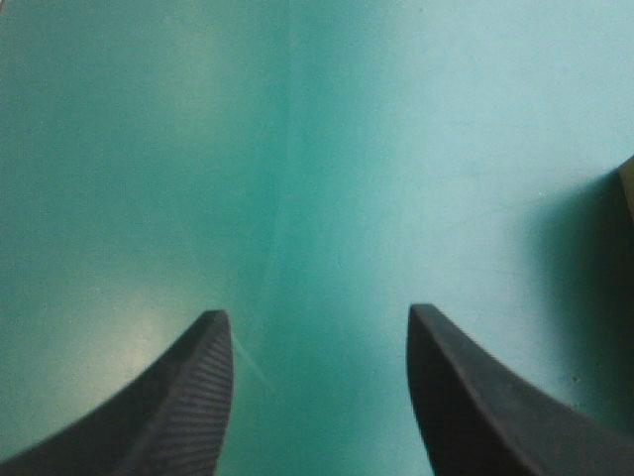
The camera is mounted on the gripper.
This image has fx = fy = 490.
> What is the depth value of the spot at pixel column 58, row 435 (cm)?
7.1 centimetres
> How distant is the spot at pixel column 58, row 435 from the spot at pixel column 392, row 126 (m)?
0.245 metres
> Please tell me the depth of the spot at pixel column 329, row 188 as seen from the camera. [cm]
28.0 centimetres
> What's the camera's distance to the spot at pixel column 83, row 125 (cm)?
29.6 centimetres
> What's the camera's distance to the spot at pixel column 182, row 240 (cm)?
27.8 centimetres
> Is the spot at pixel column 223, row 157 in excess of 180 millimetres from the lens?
yes
